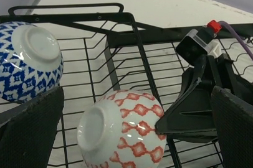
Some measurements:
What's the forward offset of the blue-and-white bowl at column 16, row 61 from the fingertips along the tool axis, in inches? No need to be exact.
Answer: 4 in.
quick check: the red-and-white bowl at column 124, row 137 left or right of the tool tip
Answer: Left.
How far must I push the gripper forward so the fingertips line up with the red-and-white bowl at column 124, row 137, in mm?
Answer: 25 mm.
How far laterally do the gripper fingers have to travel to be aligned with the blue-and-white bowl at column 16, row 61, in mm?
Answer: 140 mm left.
